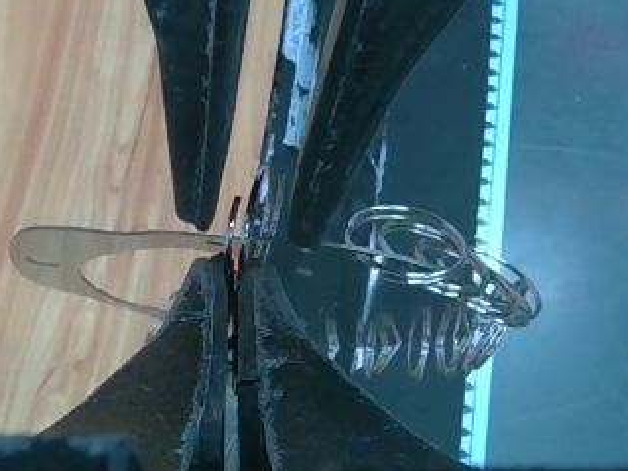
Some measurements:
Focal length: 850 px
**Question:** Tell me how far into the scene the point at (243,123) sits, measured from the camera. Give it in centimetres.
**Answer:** 46.4 centimetres

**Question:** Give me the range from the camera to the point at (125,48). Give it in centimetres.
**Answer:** 46.7 centimetres

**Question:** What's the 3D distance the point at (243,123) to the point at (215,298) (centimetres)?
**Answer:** 35.2 centimetres

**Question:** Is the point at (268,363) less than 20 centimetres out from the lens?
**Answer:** yes

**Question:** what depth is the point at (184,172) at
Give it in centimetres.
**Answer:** 12.8 centimetres

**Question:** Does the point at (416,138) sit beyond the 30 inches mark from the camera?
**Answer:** no

